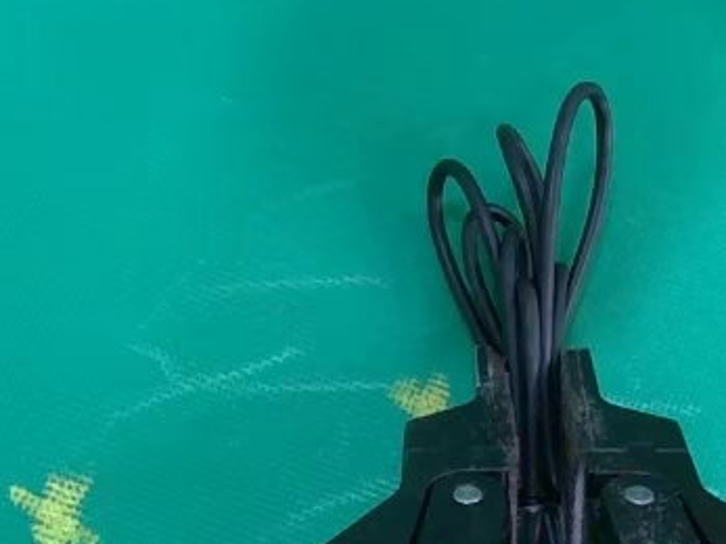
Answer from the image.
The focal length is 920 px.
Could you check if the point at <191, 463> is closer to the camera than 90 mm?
nope
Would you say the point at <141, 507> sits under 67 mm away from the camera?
nope
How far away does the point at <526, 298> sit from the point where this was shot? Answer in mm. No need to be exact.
approximately 156 mm
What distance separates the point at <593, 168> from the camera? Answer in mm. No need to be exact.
approximately 190 mm
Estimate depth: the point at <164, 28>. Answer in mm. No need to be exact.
approximately 196 mm
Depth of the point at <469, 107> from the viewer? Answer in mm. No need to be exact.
approximately 194 mm
